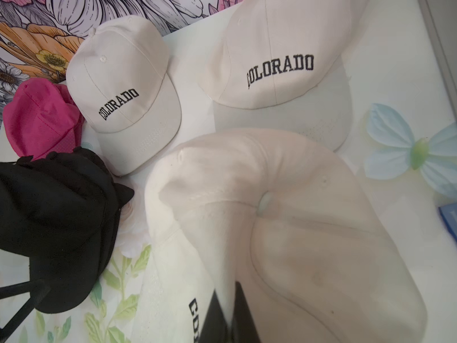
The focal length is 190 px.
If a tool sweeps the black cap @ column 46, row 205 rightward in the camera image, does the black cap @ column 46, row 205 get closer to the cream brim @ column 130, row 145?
yes
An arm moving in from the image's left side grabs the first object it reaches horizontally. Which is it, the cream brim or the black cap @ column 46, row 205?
the black cap
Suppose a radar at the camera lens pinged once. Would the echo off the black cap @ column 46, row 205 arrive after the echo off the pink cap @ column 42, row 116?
no
